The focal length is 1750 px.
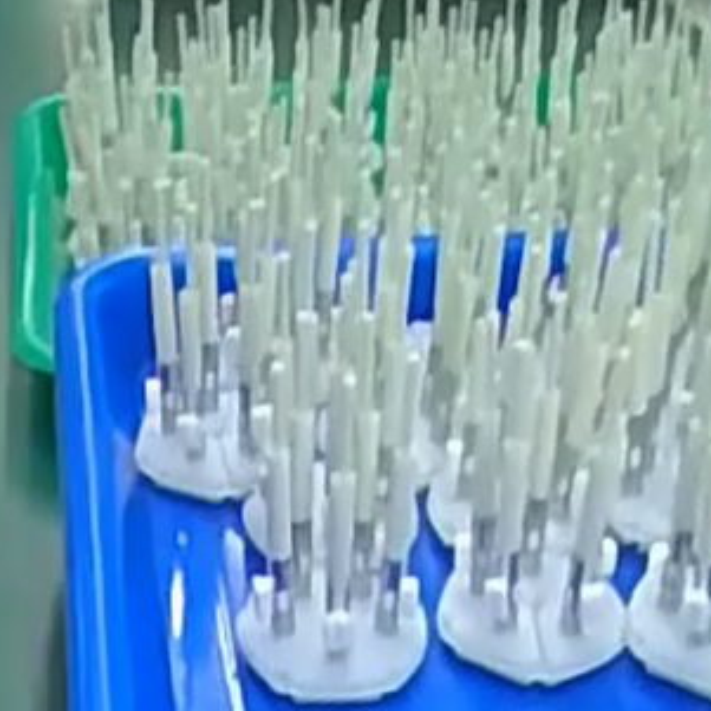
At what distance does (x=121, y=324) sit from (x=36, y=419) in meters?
0.093

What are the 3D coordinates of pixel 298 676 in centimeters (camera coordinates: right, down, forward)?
(-1.1, 6.5, 35.2)

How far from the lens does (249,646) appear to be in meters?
0.365

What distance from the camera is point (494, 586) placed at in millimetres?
360

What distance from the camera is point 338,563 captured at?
348 mm

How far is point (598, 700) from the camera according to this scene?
0.366m

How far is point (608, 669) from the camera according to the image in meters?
0.365

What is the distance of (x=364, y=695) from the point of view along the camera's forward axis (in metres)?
0.355

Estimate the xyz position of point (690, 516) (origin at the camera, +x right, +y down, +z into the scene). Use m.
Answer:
(0.068, 0.033, 0.363)

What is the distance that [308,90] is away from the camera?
0.682 m

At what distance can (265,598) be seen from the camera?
0.355m

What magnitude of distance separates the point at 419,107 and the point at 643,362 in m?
0.299

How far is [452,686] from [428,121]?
14.48 inches

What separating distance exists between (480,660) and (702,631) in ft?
0.149

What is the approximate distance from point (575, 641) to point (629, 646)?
12 millimetres

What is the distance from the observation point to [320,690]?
352mm

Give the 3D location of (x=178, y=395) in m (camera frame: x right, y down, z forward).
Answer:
(-0.042, 0.010, 0.418)
